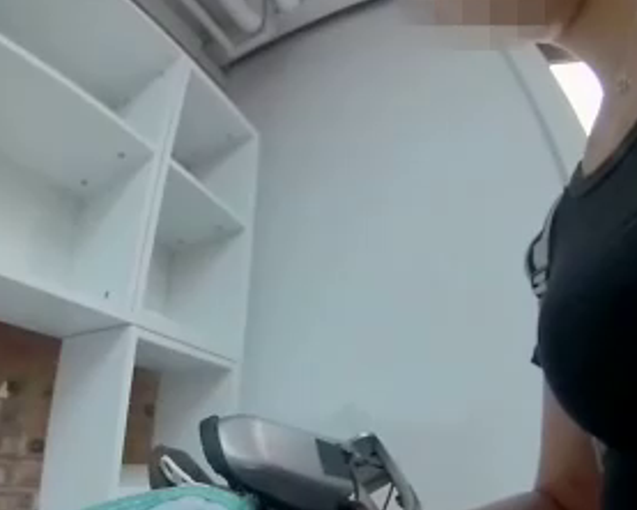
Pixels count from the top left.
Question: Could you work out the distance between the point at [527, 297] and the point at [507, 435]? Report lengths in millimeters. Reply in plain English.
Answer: Just about 298 millimeters.

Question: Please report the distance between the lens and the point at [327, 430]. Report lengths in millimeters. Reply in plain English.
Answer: About 747 millimeters from the camera.

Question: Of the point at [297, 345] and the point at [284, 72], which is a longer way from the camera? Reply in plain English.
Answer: It's the point at [284, 72].

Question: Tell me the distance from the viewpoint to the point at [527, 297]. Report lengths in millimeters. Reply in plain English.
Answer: I'd say 764 millimeters.

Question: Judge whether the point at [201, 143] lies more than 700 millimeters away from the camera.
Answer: Yes.

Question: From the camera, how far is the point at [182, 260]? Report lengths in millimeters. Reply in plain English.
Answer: 878 millimeters.

